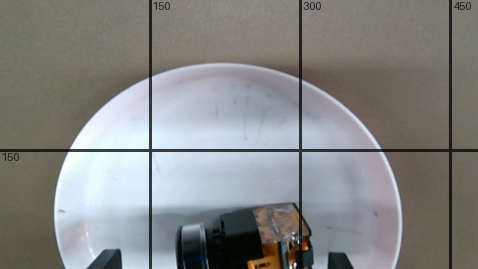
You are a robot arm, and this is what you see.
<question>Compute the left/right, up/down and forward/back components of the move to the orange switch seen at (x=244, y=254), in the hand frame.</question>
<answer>Right: 0.008m, up: 0.001m and forward: 0.005m.</answer>
